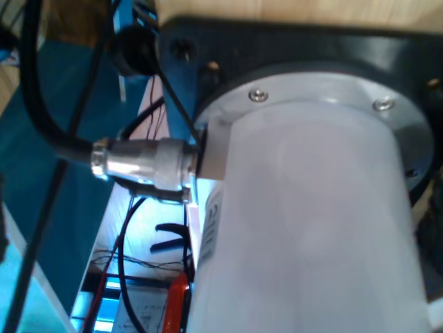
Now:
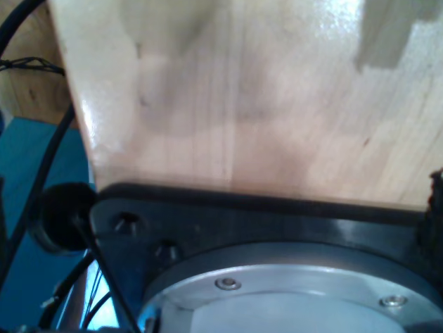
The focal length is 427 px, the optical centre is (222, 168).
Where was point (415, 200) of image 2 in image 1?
[401, 19]
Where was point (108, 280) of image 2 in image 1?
[170, 96]
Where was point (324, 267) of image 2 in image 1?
[329, 73]
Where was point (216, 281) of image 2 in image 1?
[249, 93]
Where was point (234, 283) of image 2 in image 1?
[263, 94]
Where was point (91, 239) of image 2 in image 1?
[156, 64]
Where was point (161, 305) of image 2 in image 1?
[207, 120]
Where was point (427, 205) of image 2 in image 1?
[409, 23]
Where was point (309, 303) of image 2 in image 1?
[317, 104]
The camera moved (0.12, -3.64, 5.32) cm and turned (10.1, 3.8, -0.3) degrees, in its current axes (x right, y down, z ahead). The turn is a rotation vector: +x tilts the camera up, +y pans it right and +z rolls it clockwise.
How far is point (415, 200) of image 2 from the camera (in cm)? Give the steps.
Same point in image 1: (401, 19)
Lens distortion: small
Corrected for the turn = (401, 19) rotated by (-10.1, -3.8, 0.3) degrees = (362, 103)
Parallax in y = 103 - 200 = -97 px
Pixels from centre = 103 - 168 = -65 px
Depth = (focal length * move down - pixels from centre * move ahead) / parallax = (427 * (-3.64) - (-65) * 5.32) / (-97) = (-1554.28 - (-345.8)) / (-97) = -1208.48 / (-97) = 12.5 cm
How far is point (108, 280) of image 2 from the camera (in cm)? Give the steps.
Same point in image 1: (170, 96)
Lens distortion: small
Corrected for the turn = (170, 96) rotated by (-10.1, -3.8, 0.3) degrees = (142, 171)
Parallax in y = 171 - 280 = -109 px
Pixels from centre = 171 - 168 = 3 px
Depth = (focal length * move down - pixels from centre * move ahead) / parallax = (427 * (-3.64) - 3 * 5.32) / (-109) = (-1554.28 - 15.96) / (-109) = -1570.24 / (-109) = 14.4 cm
